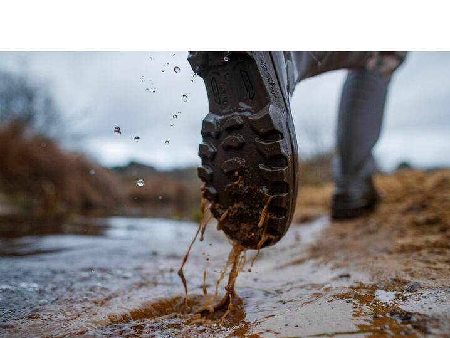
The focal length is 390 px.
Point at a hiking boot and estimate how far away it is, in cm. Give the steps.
Pixel: (248, 145)
Endpoints: (239, 53), (257, 247)
Span in the image = sqrt((257 - 239)^2 + (247 - 53)^2) = 195 px
Physical span: about 21.0 cm
Distance from the camera = focal length * physical span / span in the image = 390 * 21.0 / 195 = 42.0 cm
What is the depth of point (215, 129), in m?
0.428
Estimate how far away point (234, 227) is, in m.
0.461
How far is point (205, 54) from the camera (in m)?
0.423
